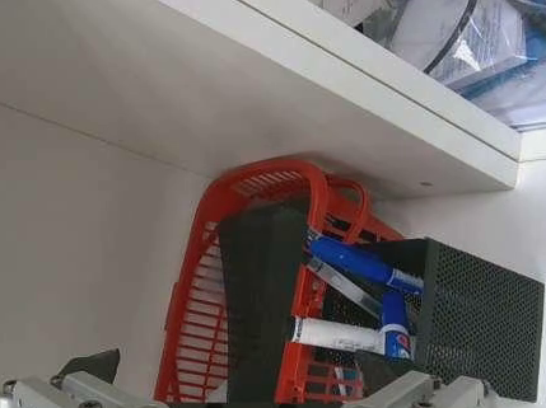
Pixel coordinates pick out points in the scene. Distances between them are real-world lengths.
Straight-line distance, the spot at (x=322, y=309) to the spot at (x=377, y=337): 3.7cm.
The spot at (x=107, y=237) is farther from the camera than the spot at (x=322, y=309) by 11.7cm.
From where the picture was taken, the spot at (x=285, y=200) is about 42.1cm away.
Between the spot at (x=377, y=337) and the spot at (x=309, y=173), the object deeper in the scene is the spot at (x=309, y=173).
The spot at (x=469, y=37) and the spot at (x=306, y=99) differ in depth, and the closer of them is the spot at (x=306, y=99).
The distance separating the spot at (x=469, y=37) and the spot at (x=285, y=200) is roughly 17.3cm.
